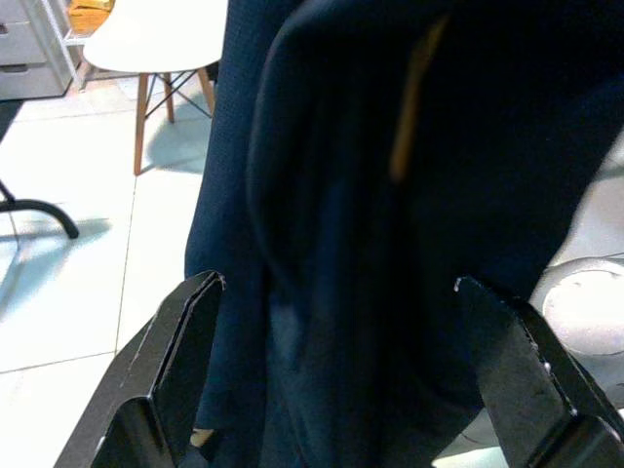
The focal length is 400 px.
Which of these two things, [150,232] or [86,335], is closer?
[86,335]

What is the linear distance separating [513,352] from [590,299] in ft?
0.63

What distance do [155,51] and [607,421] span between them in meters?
1.17

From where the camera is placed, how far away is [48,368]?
2.702 ft

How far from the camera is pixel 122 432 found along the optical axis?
0.208ft

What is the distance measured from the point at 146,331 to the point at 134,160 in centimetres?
128.4

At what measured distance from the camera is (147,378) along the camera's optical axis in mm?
69

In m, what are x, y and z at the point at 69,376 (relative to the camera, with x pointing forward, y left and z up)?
(0.812, 0.509, -0.301)

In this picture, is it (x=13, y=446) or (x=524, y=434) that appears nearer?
(x=524, y=434)

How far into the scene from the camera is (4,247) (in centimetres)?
102.1

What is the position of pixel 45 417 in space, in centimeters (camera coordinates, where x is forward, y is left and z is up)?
(76.3, 52.6, -36.2)

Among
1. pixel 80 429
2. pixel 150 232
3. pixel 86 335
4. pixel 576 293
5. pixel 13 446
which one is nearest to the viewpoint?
pixel 80 429

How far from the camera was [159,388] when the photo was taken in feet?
0.23

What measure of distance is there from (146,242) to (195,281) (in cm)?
102.1

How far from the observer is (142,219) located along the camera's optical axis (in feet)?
3.56

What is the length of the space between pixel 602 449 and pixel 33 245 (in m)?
1.24

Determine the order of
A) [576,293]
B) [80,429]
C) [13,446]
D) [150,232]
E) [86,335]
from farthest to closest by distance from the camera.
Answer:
[150,232], [86,335], [13,446], [576,293], [80,429]

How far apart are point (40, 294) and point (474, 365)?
1.09m

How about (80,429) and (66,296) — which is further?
(66,296)

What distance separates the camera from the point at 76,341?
2.818 feet

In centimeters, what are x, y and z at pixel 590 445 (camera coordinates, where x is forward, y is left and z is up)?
(6.5, -4.6, -3.5)

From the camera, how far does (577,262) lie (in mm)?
244

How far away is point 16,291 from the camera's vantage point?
93.6 cm
